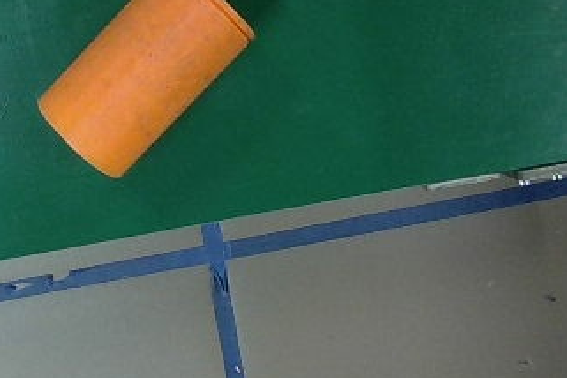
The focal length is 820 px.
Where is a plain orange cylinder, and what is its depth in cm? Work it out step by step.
Location: (175, 36)
Opposite edges: (103, 30), (184, 108)
Size in the image = √((184 - 103)² + (108 - 30)²) = 112 px
True size ≈ 4.5 cm
Depth = focal length × true size / size in the image = 820 × 4.5 / 112 = 32.9 cm
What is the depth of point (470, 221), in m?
0.432
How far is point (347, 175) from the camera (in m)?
0.356
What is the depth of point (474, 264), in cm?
43.7
